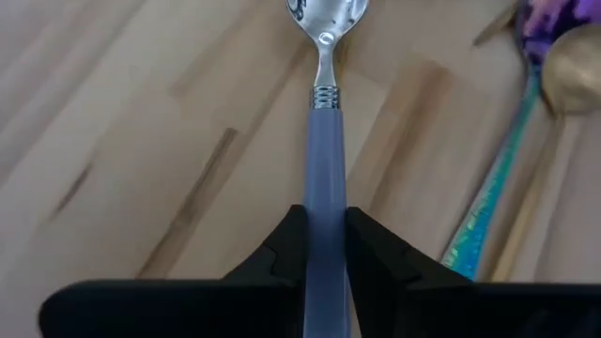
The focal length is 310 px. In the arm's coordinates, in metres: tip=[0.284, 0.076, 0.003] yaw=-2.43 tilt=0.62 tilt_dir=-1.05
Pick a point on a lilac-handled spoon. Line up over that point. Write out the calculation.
Lilac-handled spoon: pixel (326, 131)
Spot straight below the gripper: (330, 225)
Error right in the image ≈ -0.001 m
Error up in the image ≈ 0.035 m
Image right, in the arm's axes = (cos(yaw), sin(yaw)) = (cos(-2.43), sin(-2.43)) = (-0.757, -0.653)
Image up, in the arm's axes = (-sin(yaw), cos(yaw)) = (0.653, -0.757)
Move = error right × image right + error up × image up = -0.001 × (-0.757, -0.653) + 0.035 × (0.653, -0.757) = (0.024, -0.026) m
Goal = tip + move = (0.284, 0.076) + (0.024, -0.026) = (0.308, 0.050) m
Length of the move = √(0.024² + (-0.026)²) = 0.035 m
Lined up to begin with (within 0.02 m)? 0.035 ≥ 0.02, so no
